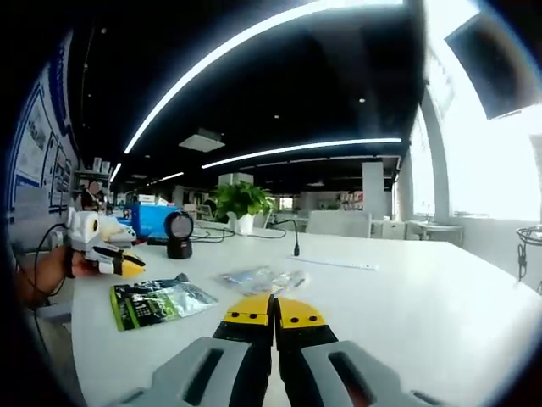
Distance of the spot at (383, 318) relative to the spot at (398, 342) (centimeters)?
5.9 cm
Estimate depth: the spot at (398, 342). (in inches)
5.1 in
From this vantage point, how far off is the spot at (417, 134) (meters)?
2.538 m
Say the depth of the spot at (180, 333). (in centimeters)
14.7 cm
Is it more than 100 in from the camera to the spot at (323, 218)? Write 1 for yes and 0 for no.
0
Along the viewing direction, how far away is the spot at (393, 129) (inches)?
118.5 in
